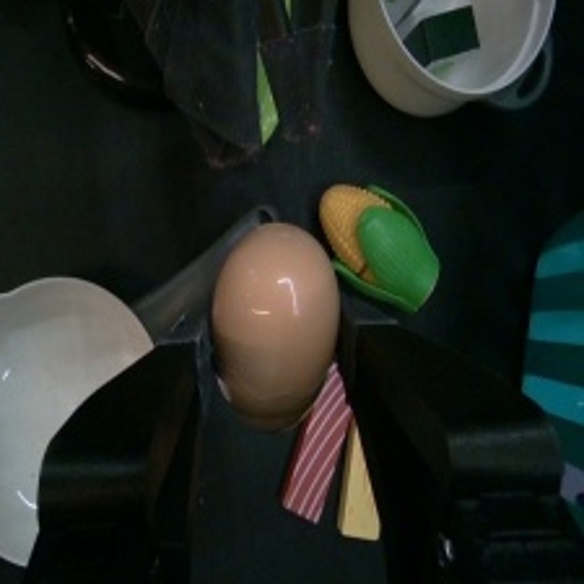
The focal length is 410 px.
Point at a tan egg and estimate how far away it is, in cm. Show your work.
Position in the image: (273, 315)
Edges: (214, 325), (338, 325)
Apparent size = 338 - 214 = 124 px
True size ~ 3.7 cm
Depth = focal length * true size / apparent size = 410 * 3.7 / 124 = 12.2 cm
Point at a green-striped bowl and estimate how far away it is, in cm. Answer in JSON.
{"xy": [559, 328], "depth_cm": 27.2}
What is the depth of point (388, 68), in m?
0.264
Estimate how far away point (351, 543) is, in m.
0.279
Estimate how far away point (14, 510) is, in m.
0.226
